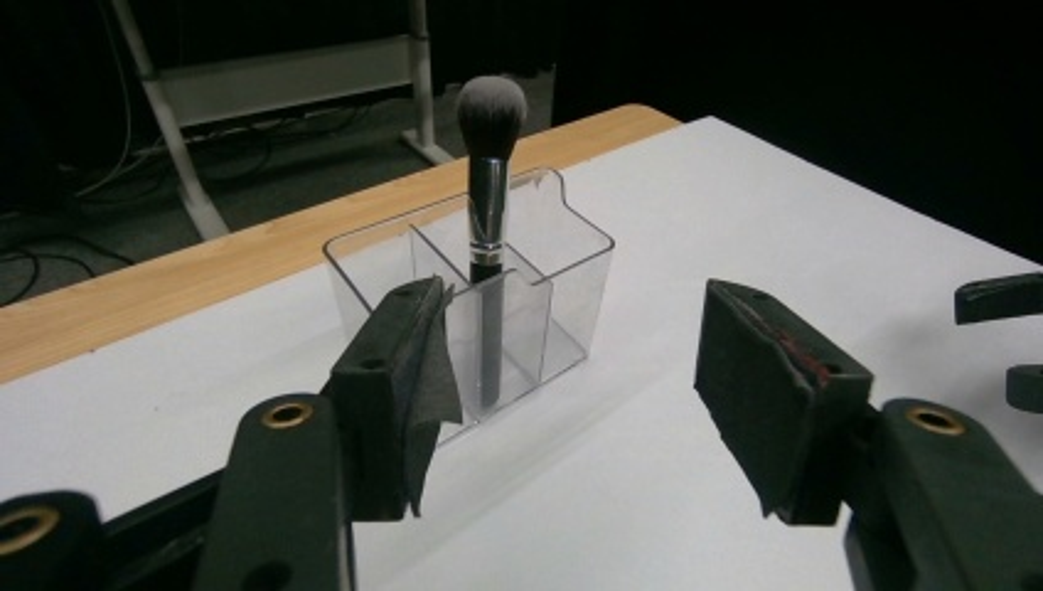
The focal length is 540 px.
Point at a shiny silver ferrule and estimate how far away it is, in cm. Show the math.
Pixel: (488, 168)
Opposite edges: (488, 158), (488, 264)
Span in the image = 264 - 158 = 106 px
Real span: about 5.0 cm
Depth = focal length * real span / span in the image = 540 * 5.0 / 106 = 25.5 cm
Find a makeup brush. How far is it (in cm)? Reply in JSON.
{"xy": [490, 104], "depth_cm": 23.3}
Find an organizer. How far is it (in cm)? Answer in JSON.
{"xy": [407, 249], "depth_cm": 25.6}
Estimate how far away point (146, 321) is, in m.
0.349
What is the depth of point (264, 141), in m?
1.832
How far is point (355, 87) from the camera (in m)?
1.605
